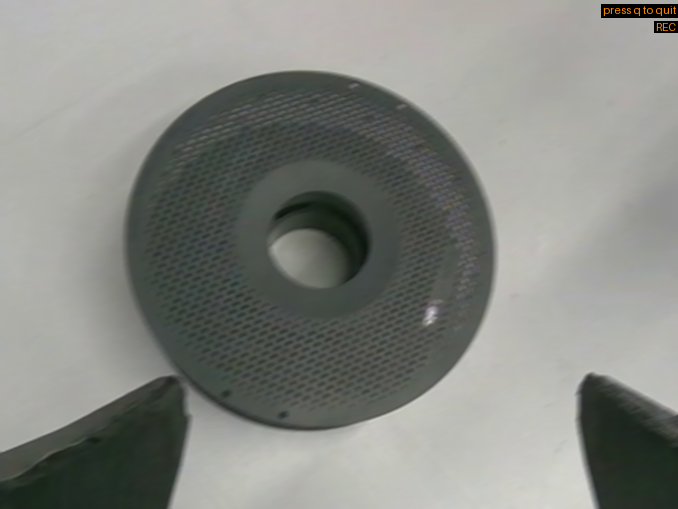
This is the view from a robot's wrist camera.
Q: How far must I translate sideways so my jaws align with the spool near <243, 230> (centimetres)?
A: Best guess: 7.8cm left.
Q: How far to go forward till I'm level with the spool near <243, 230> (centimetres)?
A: 17.0cm or so.
